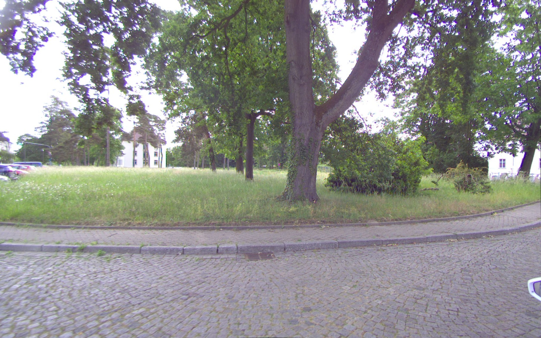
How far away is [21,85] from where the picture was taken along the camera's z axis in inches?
251

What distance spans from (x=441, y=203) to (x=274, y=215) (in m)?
6.68

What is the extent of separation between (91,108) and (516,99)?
1147 inches

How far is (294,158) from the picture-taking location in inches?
397

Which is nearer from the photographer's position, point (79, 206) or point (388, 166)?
point (79, 206)

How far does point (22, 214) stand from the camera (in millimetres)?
7366

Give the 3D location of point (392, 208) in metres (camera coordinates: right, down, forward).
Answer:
(4.24, 1.27, 9.85)

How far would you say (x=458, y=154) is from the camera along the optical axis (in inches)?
1130

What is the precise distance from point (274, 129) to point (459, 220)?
6.61m

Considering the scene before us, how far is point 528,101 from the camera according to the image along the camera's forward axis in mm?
21559

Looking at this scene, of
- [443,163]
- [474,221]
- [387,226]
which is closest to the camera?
[387,226]

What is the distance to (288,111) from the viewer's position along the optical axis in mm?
9783

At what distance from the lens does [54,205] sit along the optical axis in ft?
25.3

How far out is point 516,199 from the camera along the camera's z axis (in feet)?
43.0

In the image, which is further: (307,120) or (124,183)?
(124,183)

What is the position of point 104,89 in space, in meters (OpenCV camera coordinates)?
(-4.04, -1.87, 6.67)

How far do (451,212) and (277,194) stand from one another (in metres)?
5.95

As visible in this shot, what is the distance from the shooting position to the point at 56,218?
23.2 feet

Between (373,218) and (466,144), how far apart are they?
26629 millimetres

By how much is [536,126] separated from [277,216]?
27288 mm

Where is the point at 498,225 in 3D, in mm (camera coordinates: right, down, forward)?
(6348, 1465, 7778)

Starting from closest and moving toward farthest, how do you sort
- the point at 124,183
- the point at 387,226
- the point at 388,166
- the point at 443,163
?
the point at 387,226 < the point at 388,166 < the point at 124,183 < the point at 443,163

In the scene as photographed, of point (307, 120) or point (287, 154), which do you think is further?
point (287, 154)
